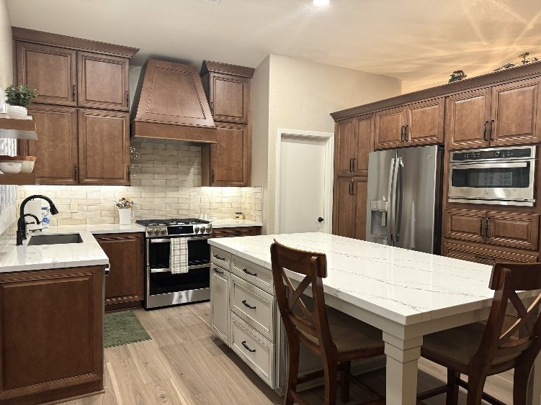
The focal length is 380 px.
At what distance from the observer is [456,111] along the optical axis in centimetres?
365

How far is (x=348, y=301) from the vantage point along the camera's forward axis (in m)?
1.65

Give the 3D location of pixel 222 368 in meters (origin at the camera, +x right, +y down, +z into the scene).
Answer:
(-0.35, 1.23, 2.79)

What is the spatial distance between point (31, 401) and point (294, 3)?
355 cm

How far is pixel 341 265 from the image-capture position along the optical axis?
2202 mm

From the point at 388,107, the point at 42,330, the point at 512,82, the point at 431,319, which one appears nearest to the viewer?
the point at 431,319

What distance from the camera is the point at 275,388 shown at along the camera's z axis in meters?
2.34

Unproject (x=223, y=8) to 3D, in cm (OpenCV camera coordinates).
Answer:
(-42, -176, 341)

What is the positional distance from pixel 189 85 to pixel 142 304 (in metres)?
2.66

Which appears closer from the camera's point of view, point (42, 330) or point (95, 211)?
point (42, 330)

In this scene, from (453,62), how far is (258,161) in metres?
2.69

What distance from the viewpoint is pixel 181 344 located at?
3.21m

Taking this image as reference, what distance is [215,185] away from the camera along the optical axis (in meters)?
4.85

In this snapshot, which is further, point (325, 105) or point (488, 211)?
point (325, 105)

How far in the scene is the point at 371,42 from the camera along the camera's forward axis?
4.15 m

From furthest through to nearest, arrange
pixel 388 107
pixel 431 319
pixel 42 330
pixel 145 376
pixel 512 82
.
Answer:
pixel 388 107, pixel 512 82, pixel 145 376, pixel 42 330, pixel 431 319

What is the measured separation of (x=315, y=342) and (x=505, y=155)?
2.52 metres

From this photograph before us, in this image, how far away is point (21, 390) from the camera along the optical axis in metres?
2.21

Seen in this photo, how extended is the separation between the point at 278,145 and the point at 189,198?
142cm

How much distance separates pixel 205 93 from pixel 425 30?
2.64 m

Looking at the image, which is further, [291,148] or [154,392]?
[291,148]

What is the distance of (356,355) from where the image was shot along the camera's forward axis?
5.93 feet

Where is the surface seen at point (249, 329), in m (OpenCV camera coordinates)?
(-0.15, 0.88, 2.62)
